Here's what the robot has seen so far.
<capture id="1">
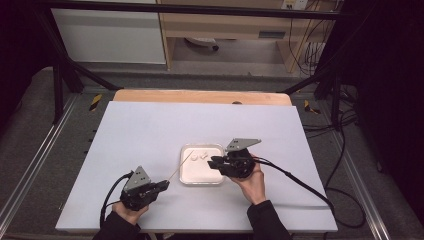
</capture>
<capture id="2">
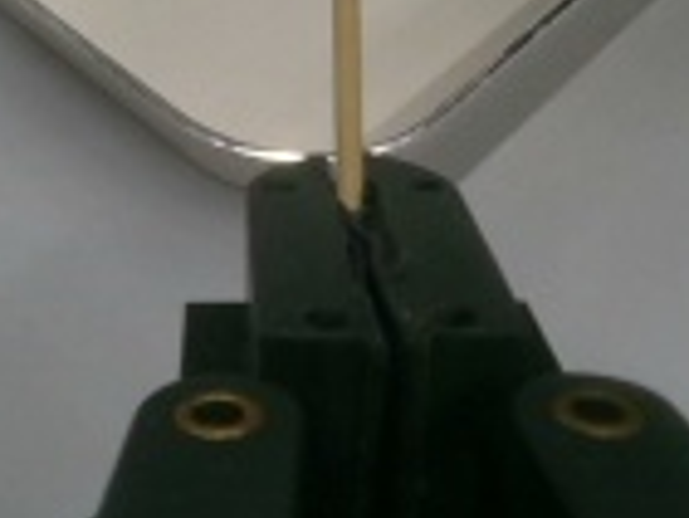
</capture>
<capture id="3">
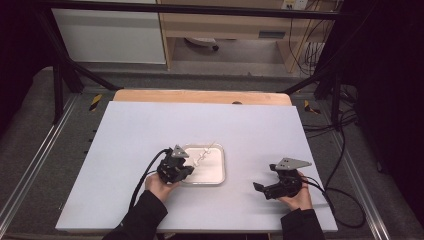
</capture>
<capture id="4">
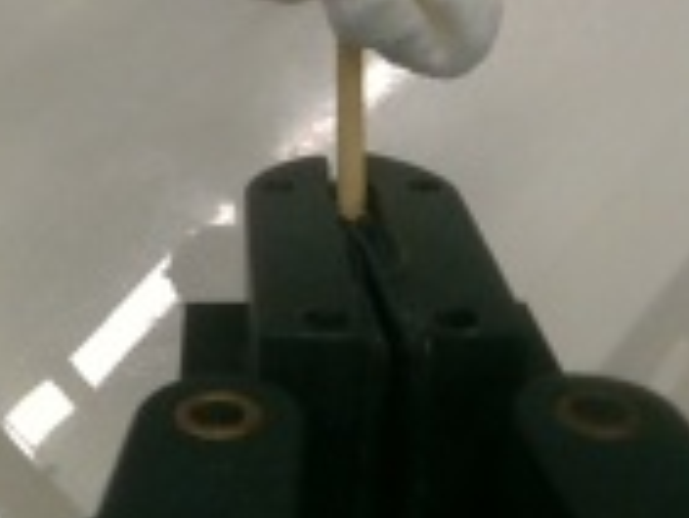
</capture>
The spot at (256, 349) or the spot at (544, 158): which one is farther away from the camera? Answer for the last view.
The spot at (544, 158).

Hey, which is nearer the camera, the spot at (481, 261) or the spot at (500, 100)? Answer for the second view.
The spot at (481, 261).

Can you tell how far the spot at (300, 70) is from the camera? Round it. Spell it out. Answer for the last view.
Fourteen centimetres.

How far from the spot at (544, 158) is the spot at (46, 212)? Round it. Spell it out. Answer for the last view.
Seven centimetres.

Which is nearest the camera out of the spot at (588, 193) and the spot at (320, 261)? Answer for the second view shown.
The spot at (320, 261).

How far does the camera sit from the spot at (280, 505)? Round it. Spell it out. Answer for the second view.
Six centimetres.

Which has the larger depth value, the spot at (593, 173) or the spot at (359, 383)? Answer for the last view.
The spot at (593, 173).

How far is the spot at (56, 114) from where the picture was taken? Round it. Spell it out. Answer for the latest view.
Thirteen centimetres.

